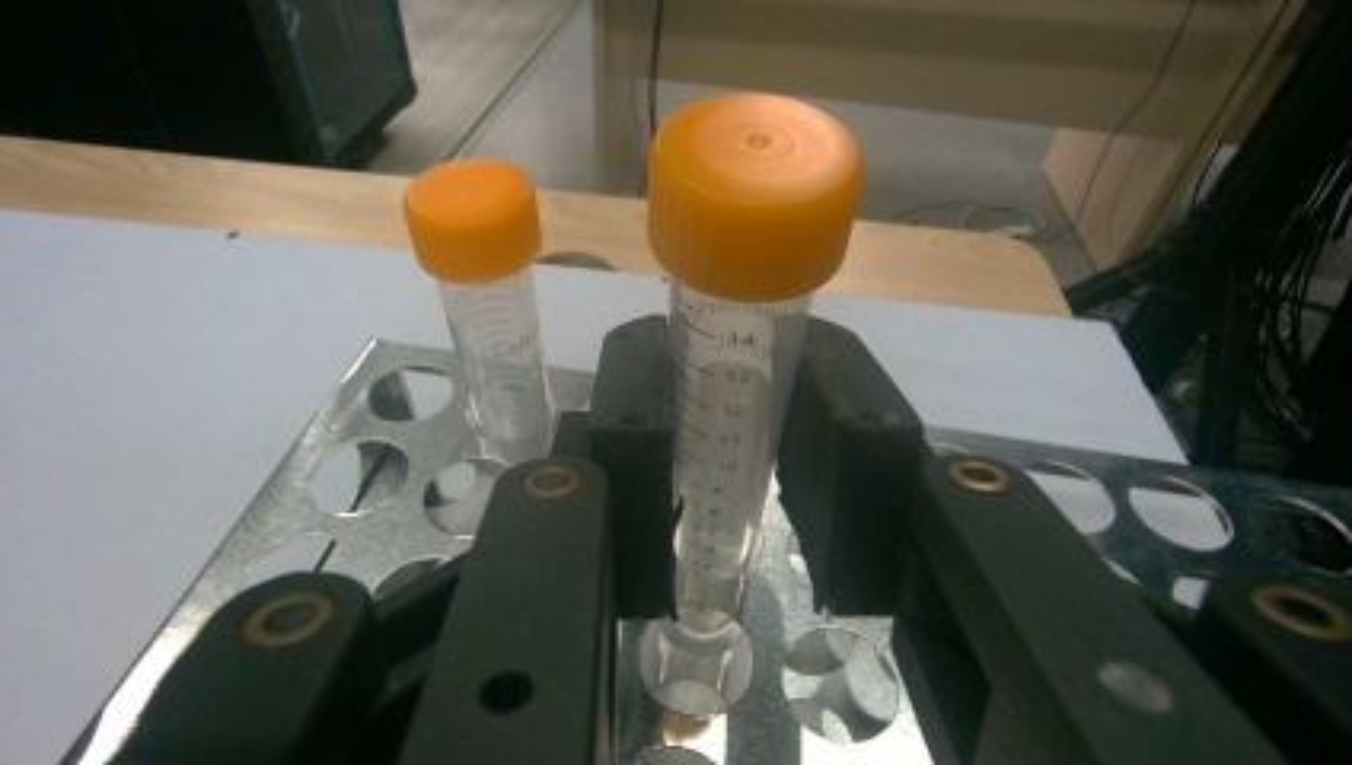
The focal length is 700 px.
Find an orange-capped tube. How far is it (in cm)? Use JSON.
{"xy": [470, 215], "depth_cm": 10.5}
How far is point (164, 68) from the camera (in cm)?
115.7
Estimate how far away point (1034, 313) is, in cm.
34.0
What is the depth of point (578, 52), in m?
2.40
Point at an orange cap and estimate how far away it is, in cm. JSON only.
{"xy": [754, 164], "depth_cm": 5.7}
